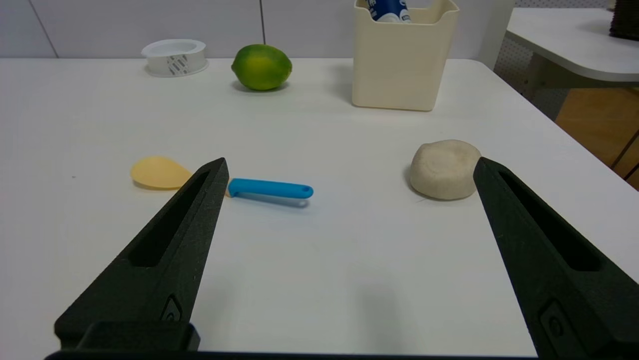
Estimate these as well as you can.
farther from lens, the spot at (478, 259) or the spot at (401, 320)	The spot at (478, 259).
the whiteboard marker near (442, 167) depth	Not in frame.
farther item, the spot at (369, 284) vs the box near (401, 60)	The box near (401, 60).
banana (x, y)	Not in view.
